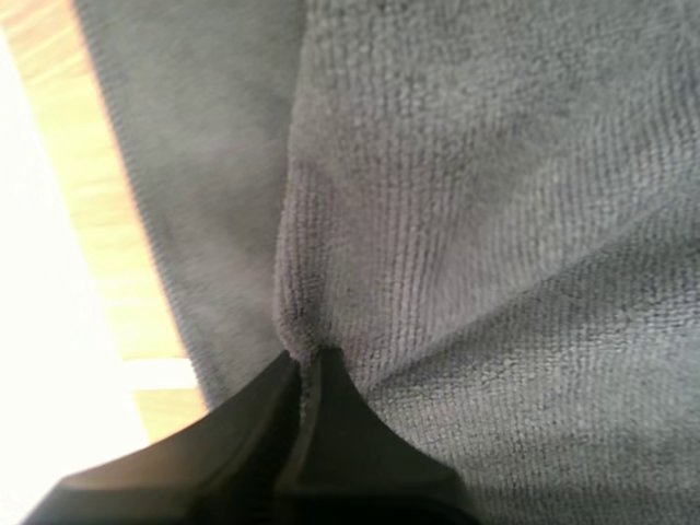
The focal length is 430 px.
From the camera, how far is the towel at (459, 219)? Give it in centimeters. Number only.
10.9
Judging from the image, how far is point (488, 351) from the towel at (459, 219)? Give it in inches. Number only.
1.5
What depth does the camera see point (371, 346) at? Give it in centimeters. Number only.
12.3
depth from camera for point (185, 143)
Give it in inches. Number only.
4.8
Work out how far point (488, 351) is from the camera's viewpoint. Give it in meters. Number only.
0.119
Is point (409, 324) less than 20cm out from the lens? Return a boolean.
true
